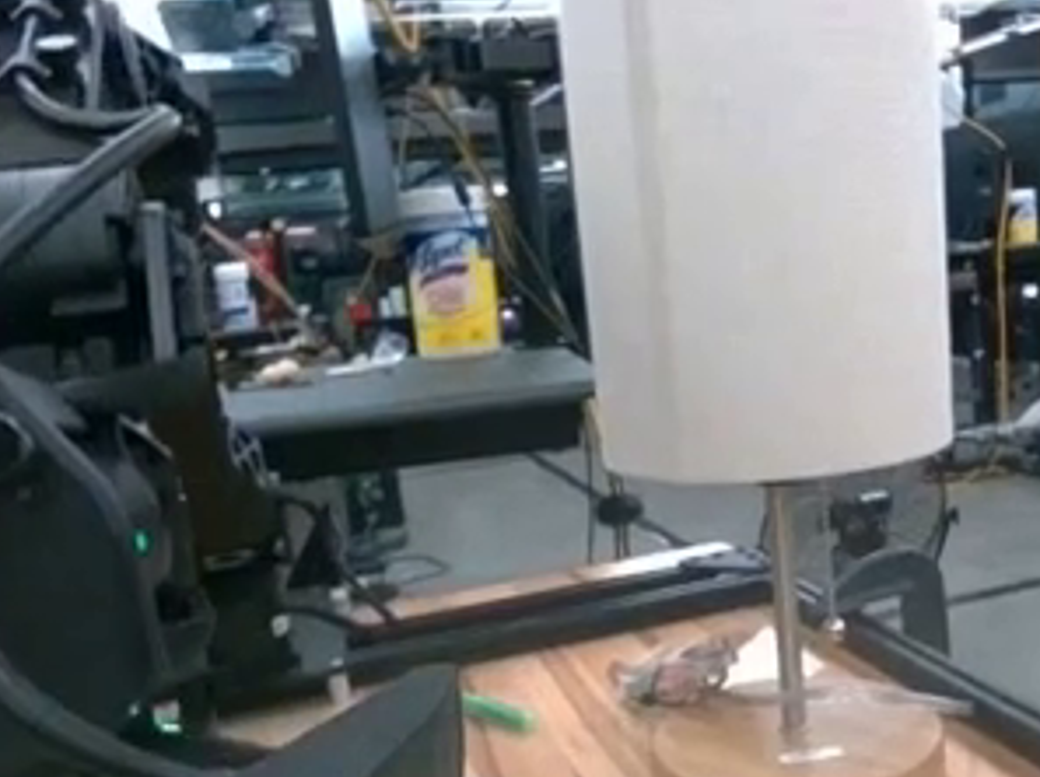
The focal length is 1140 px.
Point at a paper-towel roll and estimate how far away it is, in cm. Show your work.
Position in the image: (754, 89)
Opposite edges: (577, 187), (941, 172)
Size in pixels = √((941 - 577)² + (187 - 172)²) = 364 px
True size ≈ 13.8 cm
Depth = focal length · true size / size in pixels = 1140 · 13.8 / 364 = 43.2 cm
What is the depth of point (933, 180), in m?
0.43
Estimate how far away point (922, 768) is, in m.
0.50
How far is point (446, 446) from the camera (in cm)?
106.0
